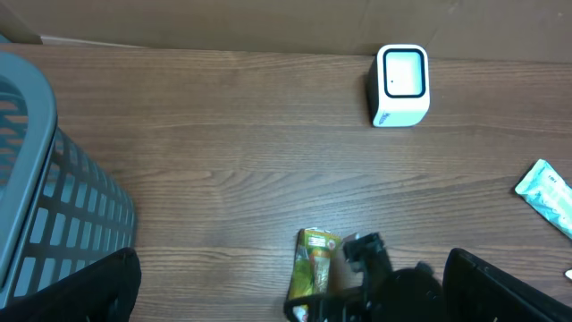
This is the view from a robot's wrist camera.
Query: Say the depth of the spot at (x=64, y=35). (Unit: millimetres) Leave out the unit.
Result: 574
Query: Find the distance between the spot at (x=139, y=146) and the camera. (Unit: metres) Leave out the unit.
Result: 0.496
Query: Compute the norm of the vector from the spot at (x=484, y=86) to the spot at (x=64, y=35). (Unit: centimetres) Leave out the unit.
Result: 85.2
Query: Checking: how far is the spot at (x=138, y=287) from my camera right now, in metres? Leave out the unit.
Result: 0.089
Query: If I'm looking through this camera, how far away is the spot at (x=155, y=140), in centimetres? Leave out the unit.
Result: 50.1
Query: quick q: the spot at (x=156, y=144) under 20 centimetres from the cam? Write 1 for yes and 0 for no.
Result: 0
